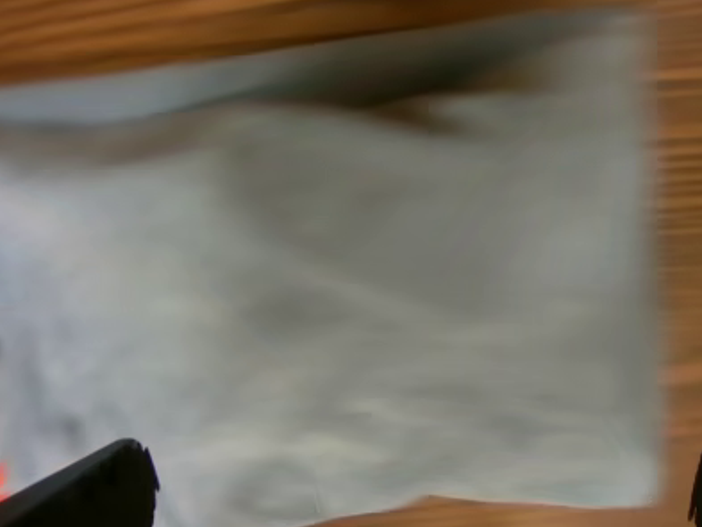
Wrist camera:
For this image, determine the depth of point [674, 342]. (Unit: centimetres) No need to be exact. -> 18 cm.
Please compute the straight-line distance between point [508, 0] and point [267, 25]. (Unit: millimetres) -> 66 mm.
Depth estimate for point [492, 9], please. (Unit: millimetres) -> 148 mm.
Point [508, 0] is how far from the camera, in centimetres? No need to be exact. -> 15 cm.
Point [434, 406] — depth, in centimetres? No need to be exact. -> 18 cm.
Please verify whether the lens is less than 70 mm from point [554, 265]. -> No.
